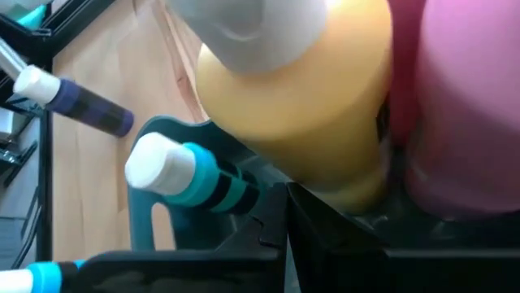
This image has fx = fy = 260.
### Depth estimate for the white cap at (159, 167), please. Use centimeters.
11.8cm

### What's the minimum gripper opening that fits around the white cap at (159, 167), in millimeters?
31mm

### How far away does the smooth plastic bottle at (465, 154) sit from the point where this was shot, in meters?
0.062m

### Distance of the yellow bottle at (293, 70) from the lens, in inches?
2.2in

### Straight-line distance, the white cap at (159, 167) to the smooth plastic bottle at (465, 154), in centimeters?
11.0cm

